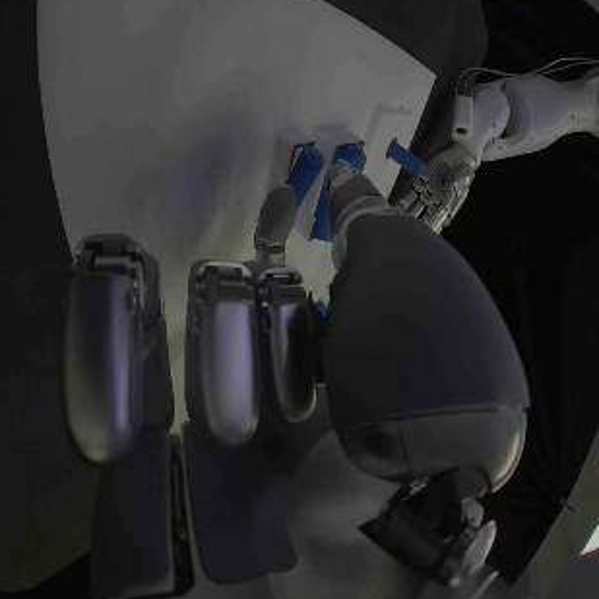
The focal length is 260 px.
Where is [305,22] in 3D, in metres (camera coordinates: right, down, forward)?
(0.002, -0.112, 0.102)

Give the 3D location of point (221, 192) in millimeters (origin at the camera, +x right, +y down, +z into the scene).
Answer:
(-42, -45, 132)

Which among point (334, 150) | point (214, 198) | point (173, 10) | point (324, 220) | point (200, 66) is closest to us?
point (173, 10)

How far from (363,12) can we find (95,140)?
0.164m

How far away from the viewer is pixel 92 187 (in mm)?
78

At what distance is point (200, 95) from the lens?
9.1 cm

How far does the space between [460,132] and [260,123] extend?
1.232ft

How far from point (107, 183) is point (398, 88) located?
250mm

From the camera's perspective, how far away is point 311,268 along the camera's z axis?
0.285m

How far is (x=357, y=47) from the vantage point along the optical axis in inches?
5.41

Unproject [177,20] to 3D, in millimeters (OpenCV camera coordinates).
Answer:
(-46, -77, 65)

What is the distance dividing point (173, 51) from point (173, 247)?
0.078 meters

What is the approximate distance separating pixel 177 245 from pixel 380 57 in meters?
0.185

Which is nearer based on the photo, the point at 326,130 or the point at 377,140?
the point at 326,130

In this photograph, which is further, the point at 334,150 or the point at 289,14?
the point at 334,150

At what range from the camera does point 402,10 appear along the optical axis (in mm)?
144

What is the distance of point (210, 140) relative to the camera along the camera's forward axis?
0.108m

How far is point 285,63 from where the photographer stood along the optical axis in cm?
11.0

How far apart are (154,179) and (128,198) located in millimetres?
13

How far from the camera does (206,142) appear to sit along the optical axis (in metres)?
0.107

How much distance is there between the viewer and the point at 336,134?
17.6 cm

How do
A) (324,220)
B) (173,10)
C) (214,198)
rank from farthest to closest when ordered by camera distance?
(324,220), (214,198), (173,10)
